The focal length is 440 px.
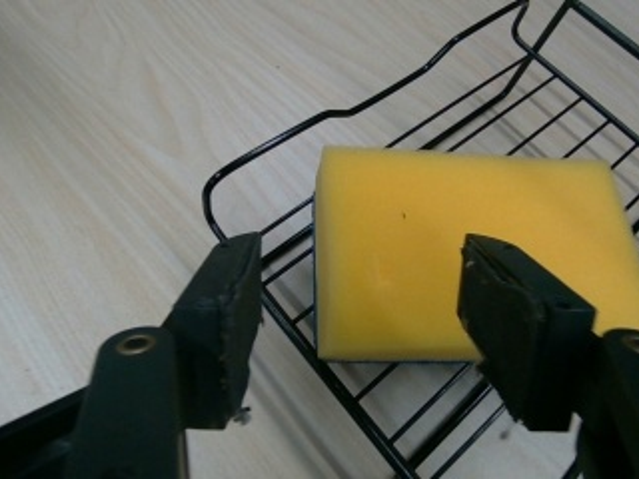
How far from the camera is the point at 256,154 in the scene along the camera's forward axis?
158 millimetres

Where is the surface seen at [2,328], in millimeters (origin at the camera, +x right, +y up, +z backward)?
(-130, -37, -178)

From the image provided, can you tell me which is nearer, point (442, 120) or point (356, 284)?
point (356, 284)

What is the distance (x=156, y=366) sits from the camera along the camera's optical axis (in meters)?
0.06

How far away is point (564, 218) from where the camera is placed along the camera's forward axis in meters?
0.15

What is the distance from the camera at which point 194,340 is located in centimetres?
7.0

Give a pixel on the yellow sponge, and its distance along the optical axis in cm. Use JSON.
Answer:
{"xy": [396, 258], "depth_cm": 13.6}

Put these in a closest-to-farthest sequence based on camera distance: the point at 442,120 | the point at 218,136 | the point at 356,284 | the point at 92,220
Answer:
the point at 356,284 < the point at 92,220 < the point at 218,136 < the point at 442,120

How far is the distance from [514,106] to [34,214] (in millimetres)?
264

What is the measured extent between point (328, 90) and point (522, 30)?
148 millimetres

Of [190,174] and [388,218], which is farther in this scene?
[190,174]

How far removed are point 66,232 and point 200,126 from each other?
0.08 m

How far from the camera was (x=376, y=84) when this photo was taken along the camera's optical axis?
0.833ft

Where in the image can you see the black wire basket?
(242,164)

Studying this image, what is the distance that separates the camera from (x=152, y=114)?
229 millimetres

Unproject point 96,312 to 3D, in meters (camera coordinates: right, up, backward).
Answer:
(-0.095, -0.031, -0.185)

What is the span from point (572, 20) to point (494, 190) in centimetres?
23.1

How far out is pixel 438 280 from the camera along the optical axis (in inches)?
5.27

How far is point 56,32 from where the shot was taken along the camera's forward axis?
0.25 m
